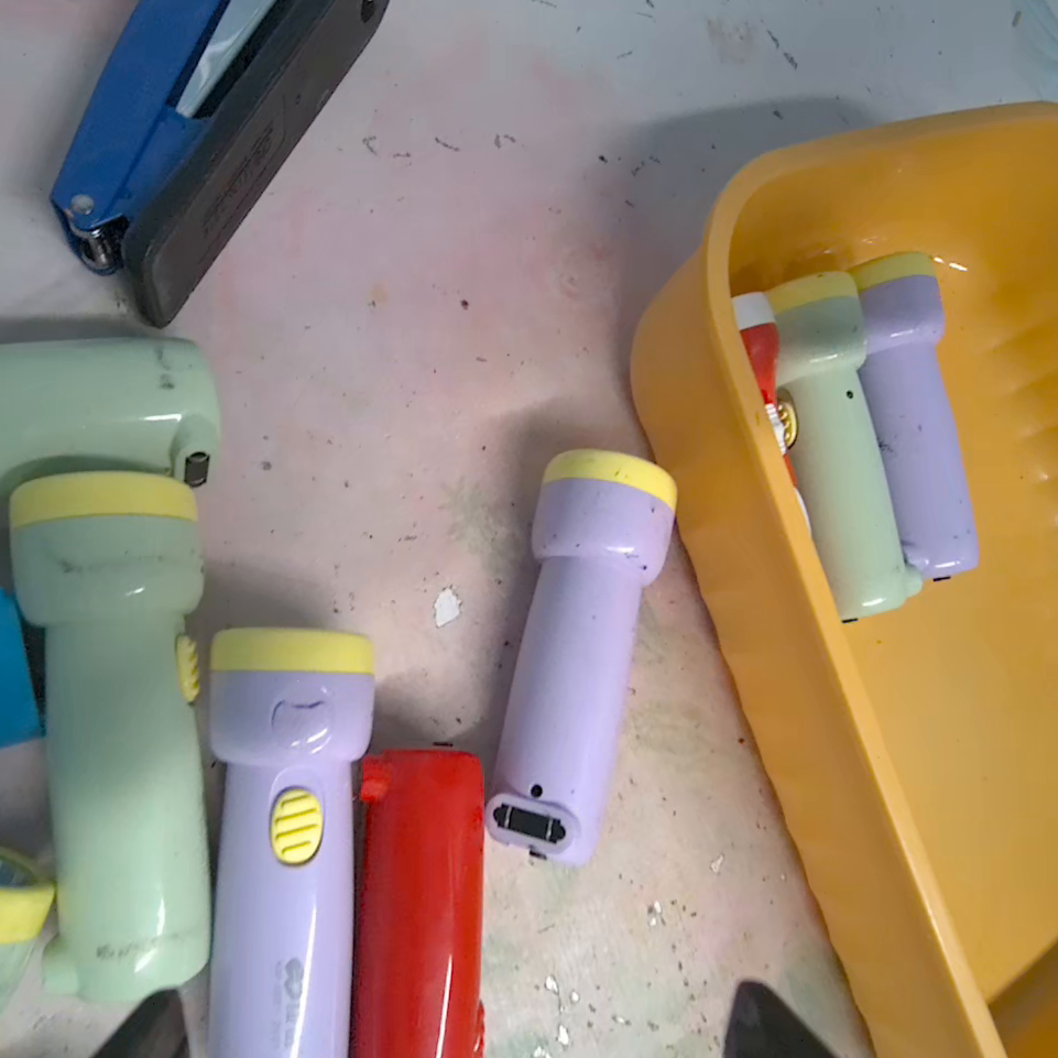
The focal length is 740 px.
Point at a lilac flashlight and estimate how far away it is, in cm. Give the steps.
Position in the image: (601, 526)
Endpoints: (522, 643), (630, 667)
Span in the image = sqrt((630 - 522)^2 + (667 - 643)^2) = 111 px
Physical span ≈ 3.4 cm
Depth = focal length * physical span / span in the image = 740 * 3.4 / 111 = 22.7 cm
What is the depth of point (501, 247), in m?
0.28
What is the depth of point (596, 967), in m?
0.25
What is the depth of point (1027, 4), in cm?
43.5
